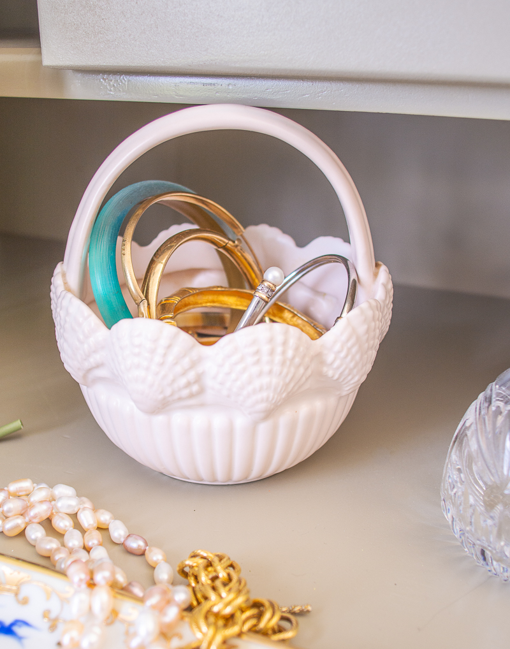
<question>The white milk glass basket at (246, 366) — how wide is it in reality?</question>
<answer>13.7 cm</answer>
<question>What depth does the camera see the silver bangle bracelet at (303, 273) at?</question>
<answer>37.2 cm</answer>
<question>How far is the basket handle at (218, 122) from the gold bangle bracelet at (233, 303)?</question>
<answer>10.4 cm</answer>
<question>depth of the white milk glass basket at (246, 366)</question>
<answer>30.5 cm</answer>
